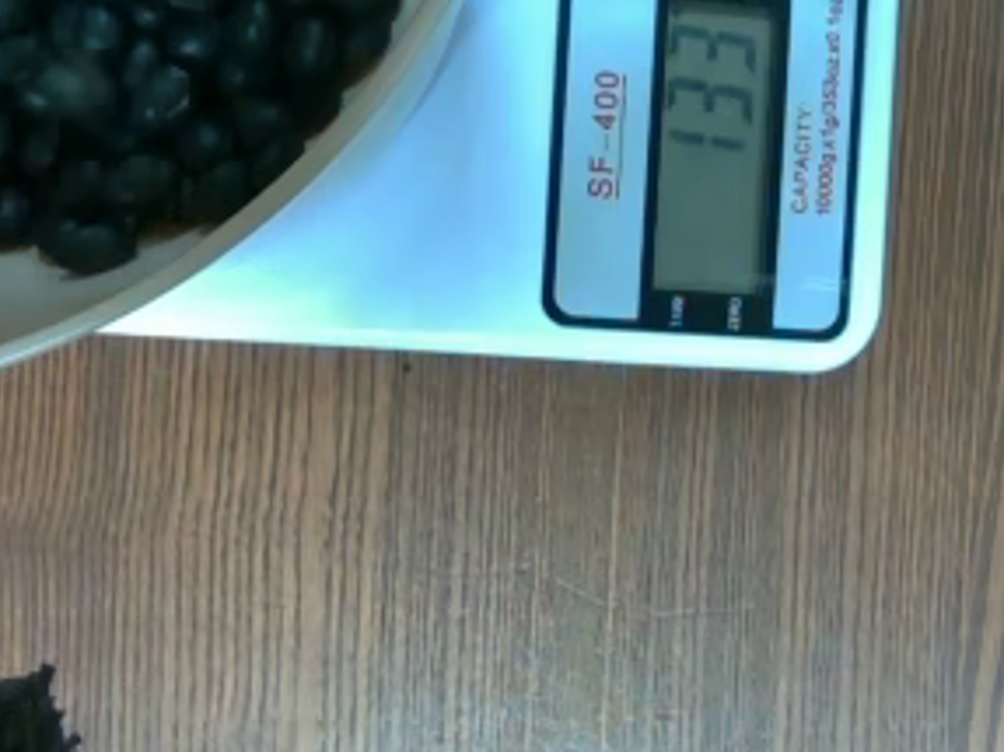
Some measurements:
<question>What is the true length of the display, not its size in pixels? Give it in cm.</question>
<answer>5.1 centimeters</answer>
